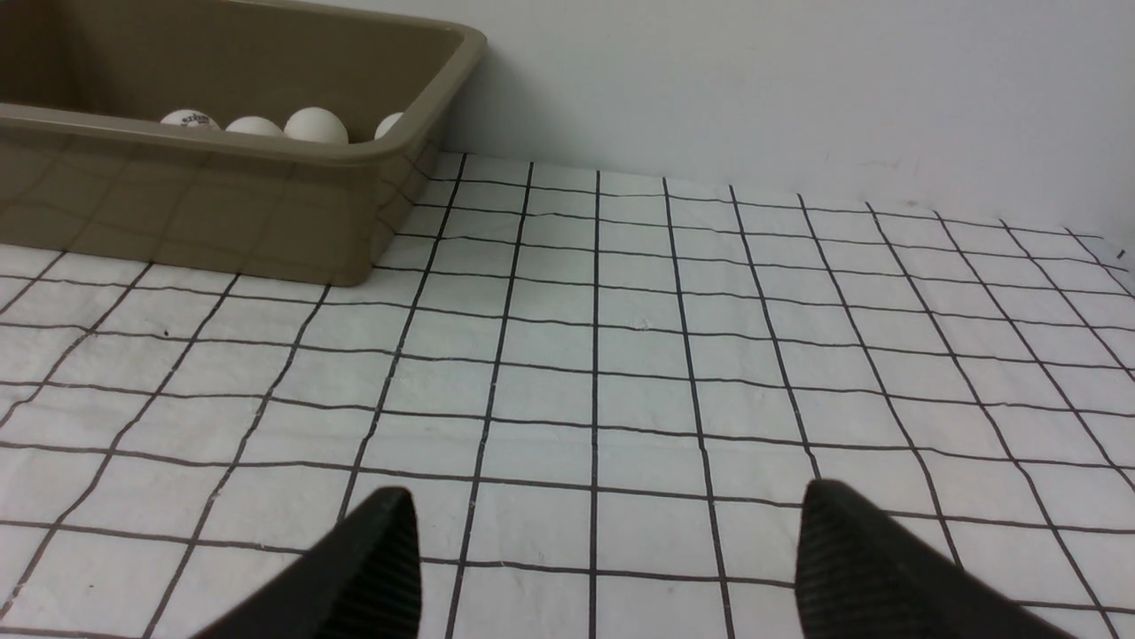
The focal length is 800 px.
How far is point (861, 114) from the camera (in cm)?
54.8
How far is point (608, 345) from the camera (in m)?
0.412
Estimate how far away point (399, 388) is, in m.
0.370
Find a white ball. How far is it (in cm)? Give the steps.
Location: (313, 125)
Edge pixels: (287, 122), (344, 127)
Apparent size = √((344 − 287)² + (127 − 122)²) = 57 px
Physical size ≈ 3.5 cm
Depth = focal length × physical size / apparent size = 800 × 3.5 / 57 = 49.1 cm
